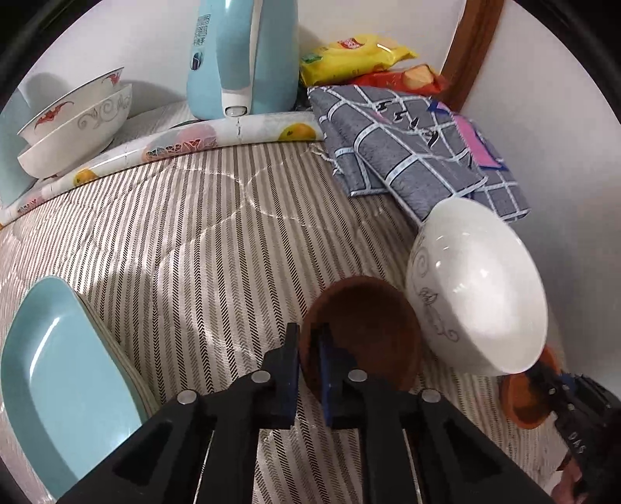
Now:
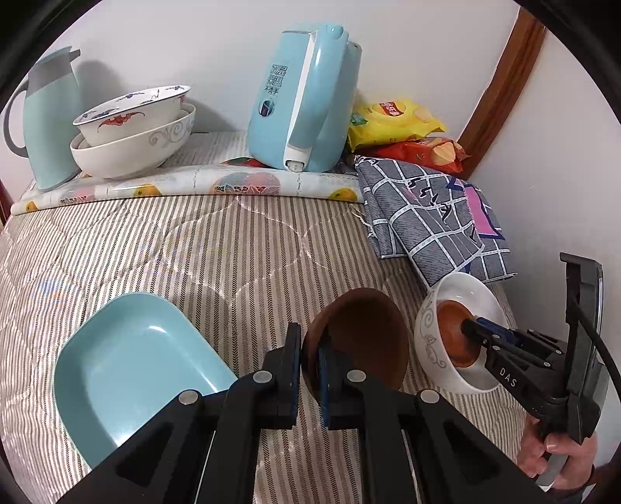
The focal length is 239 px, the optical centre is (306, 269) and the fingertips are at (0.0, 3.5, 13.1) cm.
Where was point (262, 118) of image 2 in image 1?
[194, 72]
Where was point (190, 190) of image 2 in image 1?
[123, 164]
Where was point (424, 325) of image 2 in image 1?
[418, 275]
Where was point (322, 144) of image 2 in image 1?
[266, 82]
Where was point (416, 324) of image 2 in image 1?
[408, 276]
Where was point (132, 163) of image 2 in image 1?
[69, 153]
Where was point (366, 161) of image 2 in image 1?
[318, 88]
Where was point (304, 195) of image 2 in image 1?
[249, 140]
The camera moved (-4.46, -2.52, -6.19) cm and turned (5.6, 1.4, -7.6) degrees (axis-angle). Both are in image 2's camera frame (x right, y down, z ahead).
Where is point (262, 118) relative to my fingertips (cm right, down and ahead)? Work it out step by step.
In image 1: (194, 72)
Lens distortion: too large to triangulate
Depth ≈ 25.6 cm
Right of the camera ≈ -5.5 cm
Down from the camera ≈ -19.2 cm
Offset = (right, down, depth) − fingertips = (-5.5, -19.2, 25.6) − (0.0, 3.5, 13.1) = (-5.5, -22.7, 12.5) cm
Between the fingers? no
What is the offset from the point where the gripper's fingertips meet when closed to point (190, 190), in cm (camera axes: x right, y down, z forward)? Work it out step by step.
In image 1: (123, 164)
Lens distortion: too large to triangulate
Depth ≈ 24.4 cm
Right of the camera ≈ -13.5 cm
Down from the camera ≈ -9.1 cm
Offset = (right, down, depth) − fingertips = (-13.5, -9.1, 24.4) − (0.0, 3.5, 13.1) = (-13.5, -12.6, 11.3) cm
Between the fingers? no
